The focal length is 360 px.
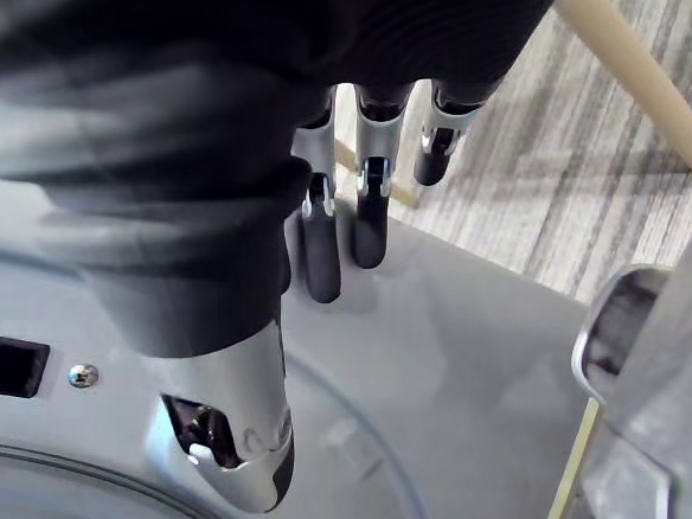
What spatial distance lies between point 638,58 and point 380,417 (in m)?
0.480

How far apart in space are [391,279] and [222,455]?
5.52 inches

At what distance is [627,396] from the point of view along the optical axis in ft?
0.429

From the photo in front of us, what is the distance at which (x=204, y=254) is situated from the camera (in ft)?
0.186

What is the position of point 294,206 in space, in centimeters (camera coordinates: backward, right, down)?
(-6.5, -0.9, -1.0)

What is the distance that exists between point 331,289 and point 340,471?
0.339 ft

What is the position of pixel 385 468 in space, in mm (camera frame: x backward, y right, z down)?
(-207, 23, 123)

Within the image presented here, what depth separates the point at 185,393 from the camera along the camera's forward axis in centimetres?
7.1

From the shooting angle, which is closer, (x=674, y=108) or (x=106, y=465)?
(x=106, y=465)

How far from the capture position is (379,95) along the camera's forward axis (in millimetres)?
122

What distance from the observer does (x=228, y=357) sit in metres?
0.069

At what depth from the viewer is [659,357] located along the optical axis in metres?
0.124

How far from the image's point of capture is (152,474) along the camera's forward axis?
0.502 ft

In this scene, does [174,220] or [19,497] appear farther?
[19,497]

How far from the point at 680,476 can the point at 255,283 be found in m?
0.141

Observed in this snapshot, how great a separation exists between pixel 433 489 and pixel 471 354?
9.0 cm

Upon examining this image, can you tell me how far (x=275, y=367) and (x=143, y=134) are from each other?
54 mm

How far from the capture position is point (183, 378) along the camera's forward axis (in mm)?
69

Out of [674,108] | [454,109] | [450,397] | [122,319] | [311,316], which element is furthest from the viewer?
[674,108]

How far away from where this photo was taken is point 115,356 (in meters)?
0.142

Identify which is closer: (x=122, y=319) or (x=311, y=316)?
(x=122, y=319)

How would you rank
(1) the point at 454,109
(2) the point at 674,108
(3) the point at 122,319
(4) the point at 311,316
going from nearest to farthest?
(3) the point at 122,319
(1) the point at 454,109
(4) the point at 311,316
(2) the point at 674,108

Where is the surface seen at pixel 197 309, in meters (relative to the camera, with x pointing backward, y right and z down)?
(-0.062, -0.026, 0.009)
